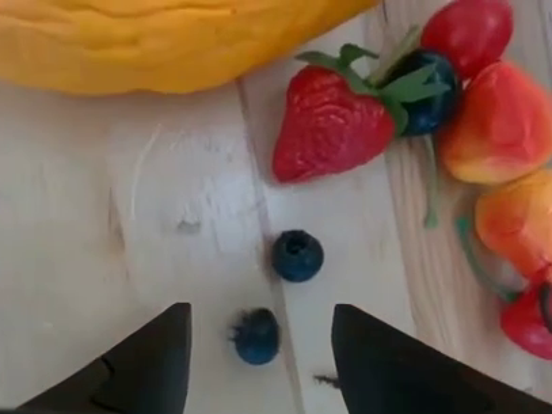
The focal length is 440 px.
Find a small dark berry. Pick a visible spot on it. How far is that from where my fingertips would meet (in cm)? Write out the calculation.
Where the fingertips would meet: pixel (263, 321), depth ≈ 10.9 cm
Small dark berry: pixel (297, 250), depth ≈ 12.8 cm
Forward = object depth − fingertip depth = 12.8 − 10.9 = 1.9 cm
Right of the fingertips ≈ 1.2 cm
Down from the fingertips ≈ -1.7 cm
Total distance = √(forward² + right² + down²) = √(1.9² + 1.2² + (-1.7)²) = 2.8 cm
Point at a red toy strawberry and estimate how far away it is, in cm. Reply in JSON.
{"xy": [346, 116], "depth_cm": 11.4}
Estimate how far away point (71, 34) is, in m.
0.076
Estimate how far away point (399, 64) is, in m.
0.130
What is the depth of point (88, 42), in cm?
7.9
